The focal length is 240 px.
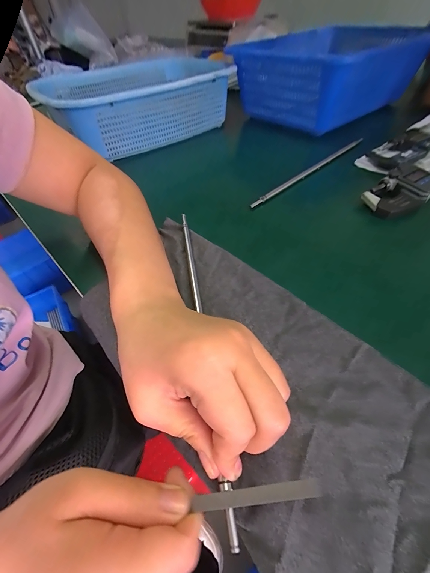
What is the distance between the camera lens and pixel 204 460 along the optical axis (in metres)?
0.124

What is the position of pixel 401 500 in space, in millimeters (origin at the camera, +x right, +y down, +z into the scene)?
(95, 110, 116)

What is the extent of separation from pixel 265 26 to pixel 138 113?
18.00 inches

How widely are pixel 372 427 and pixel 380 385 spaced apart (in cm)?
2.9

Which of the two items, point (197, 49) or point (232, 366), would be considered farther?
point (197, 49)

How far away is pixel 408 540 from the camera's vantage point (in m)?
0.106

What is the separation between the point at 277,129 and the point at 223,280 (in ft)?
1.359

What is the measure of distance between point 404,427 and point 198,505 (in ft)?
0.415

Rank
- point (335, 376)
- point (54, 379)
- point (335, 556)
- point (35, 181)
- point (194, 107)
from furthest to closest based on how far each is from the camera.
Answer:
point (194, 107) → point (54, 379) → point (35, 181) → point (335, 376) → point (335, 556)

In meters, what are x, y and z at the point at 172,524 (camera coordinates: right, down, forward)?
(-0.020, 0.116, 0.110)

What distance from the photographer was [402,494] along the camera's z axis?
11.7 centimetres

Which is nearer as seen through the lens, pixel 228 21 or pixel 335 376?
pixel 335 376

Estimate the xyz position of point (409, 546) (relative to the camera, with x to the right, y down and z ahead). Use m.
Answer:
(0.091, 0.122, 0.105)

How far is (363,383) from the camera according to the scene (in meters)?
0.156

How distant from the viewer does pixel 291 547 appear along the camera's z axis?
0.343 feet

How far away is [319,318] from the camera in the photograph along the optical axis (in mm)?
188

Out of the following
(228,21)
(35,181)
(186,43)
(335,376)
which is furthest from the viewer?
(186,43)

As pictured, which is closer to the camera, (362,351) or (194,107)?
(362,351)

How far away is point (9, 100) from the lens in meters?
0.195

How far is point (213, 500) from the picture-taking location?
0.390 feet

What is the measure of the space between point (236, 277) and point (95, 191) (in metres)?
0.148

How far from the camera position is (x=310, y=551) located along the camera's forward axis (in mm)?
105

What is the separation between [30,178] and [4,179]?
0.023 metres
